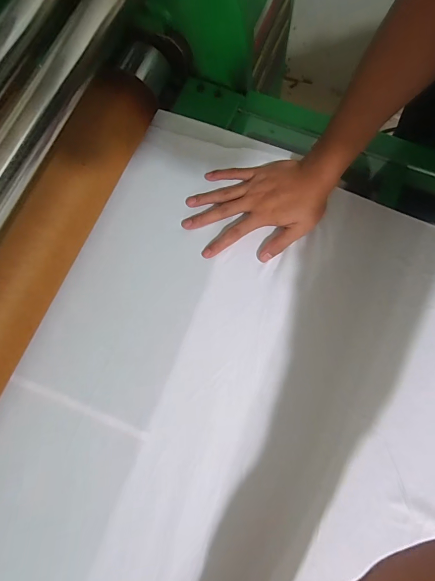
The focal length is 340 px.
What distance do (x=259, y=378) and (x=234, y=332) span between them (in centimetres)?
6.9

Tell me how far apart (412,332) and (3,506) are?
53.4cm

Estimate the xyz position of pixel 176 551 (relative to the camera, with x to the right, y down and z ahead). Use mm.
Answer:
(-45, 292, 449)

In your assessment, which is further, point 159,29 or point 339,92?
point 339,92

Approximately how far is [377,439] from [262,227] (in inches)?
12.04

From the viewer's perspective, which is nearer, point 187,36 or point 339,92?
point 187,36

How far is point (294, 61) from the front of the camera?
4.094 ft

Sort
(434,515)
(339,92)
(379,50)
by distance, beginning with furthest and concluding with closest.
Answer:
(339,92) → (434,515) → (379,50)

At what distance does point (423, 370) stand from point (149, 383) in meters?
0.36

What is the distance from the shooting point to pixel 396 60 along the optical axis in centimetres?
32.9

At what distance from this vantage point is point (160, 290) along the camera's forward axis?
488mm

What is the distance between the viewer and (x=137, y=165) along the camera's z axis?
48.9cm

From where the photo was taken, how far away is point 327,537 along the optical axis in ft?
1.46

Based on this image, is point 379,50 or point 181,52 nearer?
point 379,50

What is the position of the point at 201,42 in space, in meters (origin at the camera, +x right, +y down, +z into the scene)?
(-0.023, -0.385, 0.471)

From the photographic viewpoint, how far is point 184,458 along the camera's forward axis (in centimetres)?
46.2

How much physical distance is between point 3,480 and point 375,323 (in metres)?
0.49

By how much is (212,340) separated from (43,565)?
0.30 meters

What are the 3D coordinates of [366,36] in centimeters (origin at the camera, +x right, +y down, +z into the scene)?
(57.9, -99.0, 115.9)

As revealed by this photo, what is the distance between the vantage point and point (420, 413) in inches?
17.72

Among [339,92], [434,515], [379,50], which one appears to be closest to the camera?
[379,50]

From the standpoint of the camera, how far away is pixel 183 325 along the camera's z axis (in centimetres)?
48.7

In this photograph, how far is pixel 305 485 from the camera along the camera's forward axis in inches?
17.82
